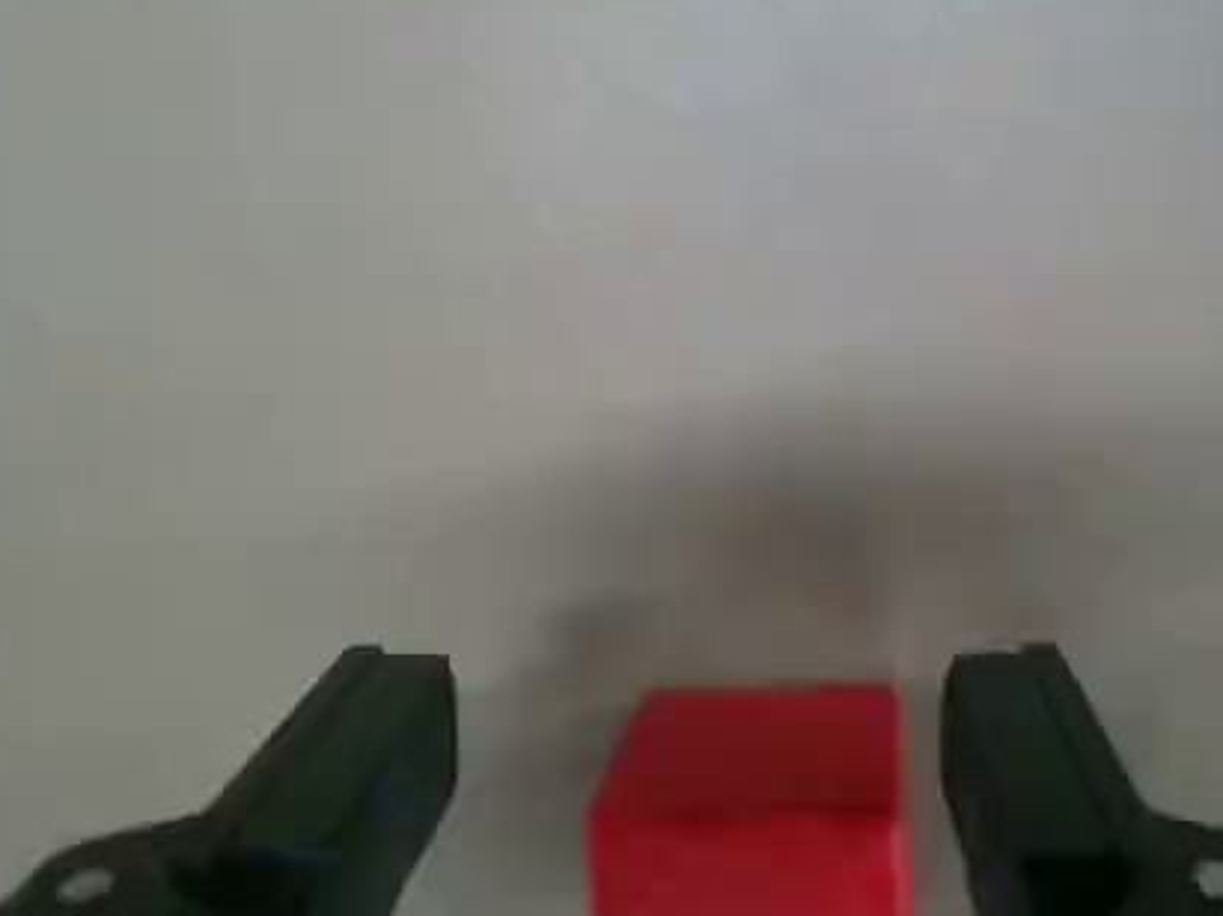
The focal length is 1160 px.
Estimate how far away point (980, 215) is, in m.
0.211
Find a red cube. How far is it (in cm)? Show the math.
Location: (748, 837)
Endpoints: (584, 853), (908, 846)
Span in the image = √((908 − 584)² + (853 − 846)²) = 324 px
Actual span ≈ 4.9 cm
Depth = focal length × actual span / span in the image = 1160 × 4.9 / 324 = 17.5 cm
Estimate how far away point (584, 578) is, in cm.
22.1
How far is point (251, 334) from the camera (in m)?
0.223
